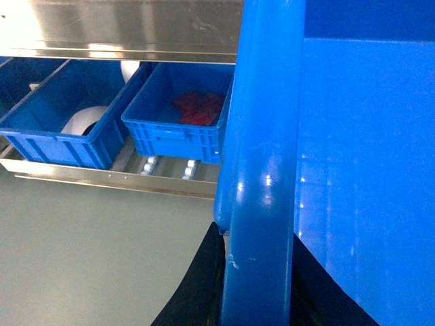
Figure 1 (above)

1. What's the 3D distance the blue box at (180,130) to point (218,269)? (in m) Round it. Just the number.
0.75
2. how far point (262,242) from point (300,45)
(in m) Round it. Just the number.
0.06
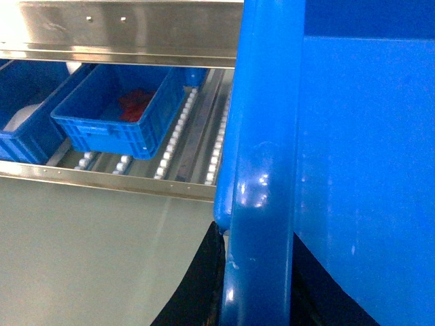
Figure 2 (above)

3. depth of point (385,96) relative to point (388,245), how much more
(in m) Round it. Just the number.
0.03
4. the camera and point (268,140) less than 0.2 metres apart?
yep
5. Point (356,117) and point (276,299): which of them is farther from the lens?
point (356,117)
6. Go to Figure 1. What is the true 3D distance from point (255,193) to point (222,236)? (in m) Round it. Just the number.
0.02
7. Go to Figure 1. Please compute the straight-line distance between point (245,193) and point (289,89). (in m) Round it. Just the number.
0.03
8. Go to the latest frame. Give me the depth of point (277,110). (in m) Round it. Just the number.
0.07
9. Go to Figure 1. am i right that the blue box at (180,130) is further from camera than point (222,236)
yep
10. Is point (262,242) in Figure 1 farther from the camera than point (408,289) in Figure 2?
nope
